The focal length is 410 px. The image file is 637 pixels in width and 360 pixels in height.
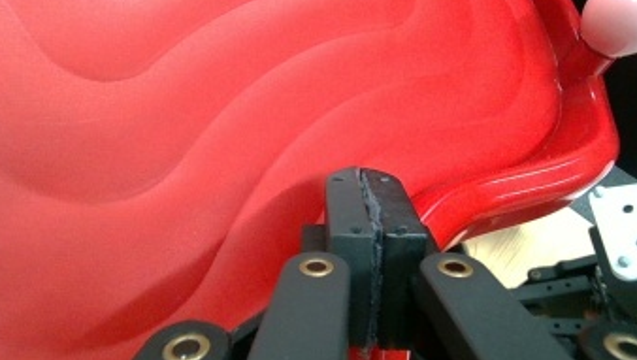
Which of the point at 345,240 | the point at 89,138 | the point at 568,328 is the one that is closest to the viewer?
the point at 345,240

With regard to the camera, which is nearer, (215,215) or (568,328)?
(215,215)

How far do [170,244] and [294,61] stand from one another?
0.067 meters

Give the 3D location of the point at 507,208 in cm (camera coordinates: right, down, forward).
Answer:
(6.0, 0.9, 12.9)

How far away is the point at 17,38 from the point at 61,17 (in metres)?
0.011

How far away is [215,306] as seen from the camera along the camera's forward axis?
107 millimetres

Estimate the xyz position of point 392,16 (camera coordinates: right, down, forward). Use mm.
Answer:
(26, -58, 147)

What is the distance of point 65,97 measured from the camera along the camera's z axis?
0.100 meters

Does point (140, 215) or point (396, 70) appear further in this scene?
point (396, 70)

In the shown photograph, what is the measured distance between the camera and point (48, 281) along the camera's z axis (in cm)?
9.4

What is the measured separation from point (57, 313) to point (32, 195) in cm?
2.9

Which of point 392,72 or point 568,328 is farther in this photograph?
point 568,328

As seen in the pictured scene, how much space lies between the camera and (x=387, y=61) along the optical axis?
5.69 inches

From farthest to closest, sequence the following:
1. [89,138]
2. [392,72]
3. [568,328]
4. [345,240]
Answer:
[568,328] → [392,72] → [89,138] → [345,240]

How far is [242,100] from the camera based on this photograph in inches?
4.74

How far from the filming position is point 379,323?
0.083m

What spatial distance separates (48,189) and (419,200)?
0.311 feet

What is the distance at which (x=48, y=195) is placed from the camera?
0.318 ft

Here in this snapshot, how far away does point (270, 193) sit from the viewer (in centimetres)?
11.8

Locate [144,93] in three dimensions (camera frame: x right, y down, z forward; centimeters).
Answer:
(-4.6, -2.3, 10.8)

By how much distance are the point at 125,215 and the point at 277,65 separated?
0.205 ft

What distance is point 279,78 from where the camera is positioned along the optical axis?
12.7 cm

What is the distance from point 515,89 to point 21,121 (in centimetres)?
16.7
